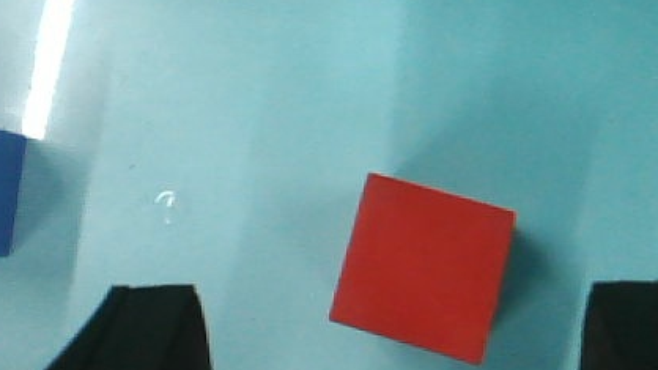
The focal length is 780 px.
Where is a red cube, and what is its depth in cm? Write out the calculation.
Pixel: (424, 266)
Opposite edges: (348, 247), (502, 289)
Size in the image = sqrt((502 - 348)**2 + (289 - 247)**2) = 160 px
Physical size ~ 3.5 cm
Depth = focal length * physical size / size in the image = 780 * 3.5 / 160 = 17.1 cm
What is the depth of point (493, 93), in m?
0.224
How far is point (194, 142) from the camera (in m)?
0.225
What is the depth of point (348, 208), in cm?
21.9
